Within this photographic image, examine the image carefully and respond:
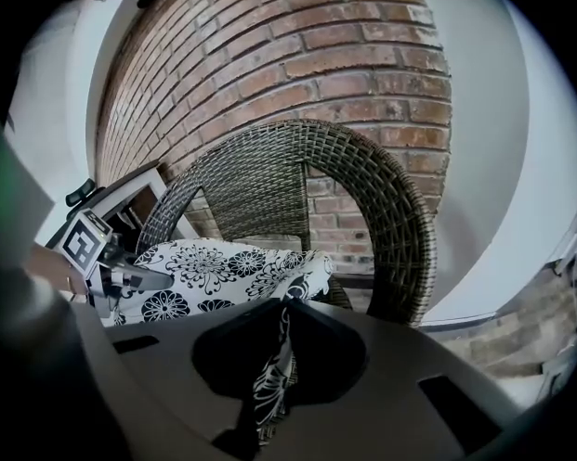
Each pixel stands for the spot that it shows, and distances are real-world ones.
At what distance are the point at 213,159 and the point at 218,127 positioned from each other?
11.8cm

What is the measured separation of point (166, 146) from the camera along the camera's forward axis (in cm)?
41.6

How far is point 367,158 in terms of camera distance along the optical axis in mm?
152

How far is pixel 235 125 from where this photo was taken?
1.052 ft

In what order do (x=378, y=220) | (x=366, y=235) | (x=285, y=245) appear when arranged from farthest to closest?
(x=285, y=245)
(x=366, y=235)
(x=378, y=220)

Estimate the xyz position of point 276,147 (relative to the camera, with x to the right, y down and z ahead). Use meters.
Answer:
(-0.025, -0.176, 0.272)

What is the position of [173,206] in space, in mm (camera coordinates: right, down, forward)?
(-320, -68, 320)

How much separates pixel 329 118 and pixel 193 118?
415 millimetres

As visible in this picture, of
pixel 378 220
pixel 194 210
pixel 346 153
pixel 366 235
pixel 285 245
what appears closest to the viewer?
pixel 378 220

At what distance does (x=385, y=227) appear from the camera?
5.56 inches

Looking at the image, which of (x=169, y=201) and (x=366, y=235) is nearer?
(x=169, y=201)

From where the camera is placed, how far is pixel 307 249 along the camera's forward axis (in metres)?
0.356

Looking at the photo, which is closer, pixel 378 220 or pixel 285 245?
pixel 378 220

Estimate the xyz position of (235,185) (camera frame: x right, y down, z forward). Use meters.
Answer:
(-0.135, -0.115, 0.336)

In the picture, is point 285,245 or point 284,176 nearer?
point 284,176

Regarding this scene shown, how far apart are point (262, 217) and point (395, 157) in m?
0.361

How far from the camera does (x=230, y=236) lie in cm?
39.8

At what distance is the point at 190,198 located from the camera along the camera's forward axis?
337mm

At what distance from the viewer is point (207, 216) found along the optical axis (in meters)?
0.618

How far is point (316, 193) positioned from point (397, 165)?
278 millimetres

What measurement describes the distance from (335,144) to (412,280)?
0.663 feet

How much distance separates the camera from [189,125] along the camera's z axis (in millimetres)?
343
